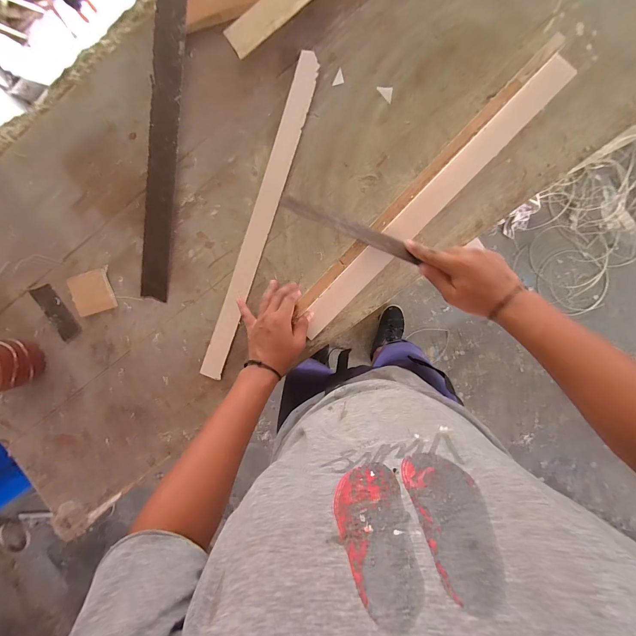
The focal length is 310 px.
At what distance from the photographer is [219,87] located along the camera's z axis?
1.635ft

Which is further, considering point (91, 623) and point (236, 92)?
point (236, 92)

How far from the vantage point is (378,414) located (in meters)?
0.334

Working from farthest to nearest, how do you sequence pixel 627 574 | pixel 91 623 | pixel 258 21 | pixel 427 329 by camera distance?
1. pixel 427 329
2. pixel 258 21
3. pixel 91 623
4. pixel 627 574

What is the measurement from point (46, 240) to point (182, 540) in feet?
1.816

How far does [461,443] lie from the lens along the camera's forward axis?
28.1cm

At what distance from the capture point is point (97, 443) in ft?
1.875

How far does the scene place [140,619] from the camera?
221mm

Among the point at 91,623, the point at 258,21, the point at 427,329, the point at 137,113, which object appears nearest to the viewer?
the point at 91,623

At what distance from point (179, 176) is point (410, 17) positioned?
0.436m

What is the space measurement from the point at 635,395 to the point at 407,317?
99.2 centimetres

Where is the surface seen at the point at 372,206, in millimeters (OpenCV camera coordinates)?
(88, -181, 500)

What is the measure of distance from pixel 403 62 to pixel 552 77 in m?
0.218

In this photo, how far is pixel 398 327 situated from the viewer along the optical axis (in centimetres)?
125.5

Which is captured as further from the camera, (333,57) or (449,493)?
(333,57)

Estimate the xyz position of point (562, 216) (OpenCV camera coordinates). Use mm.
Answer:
(961, -397, 1212)

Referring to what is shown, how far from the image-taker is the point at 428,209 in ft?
1.600

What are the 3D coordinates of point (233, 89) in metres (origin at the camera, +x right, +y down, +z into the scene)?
(-0.137, -0.368, 0.498)

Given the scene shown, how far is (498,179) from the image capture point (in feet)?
1.572

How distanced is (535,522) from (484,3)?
0.675m

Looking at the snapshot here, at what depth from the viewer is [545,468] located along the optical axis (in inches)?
51.76

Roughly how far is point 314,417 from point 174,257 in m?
0.368
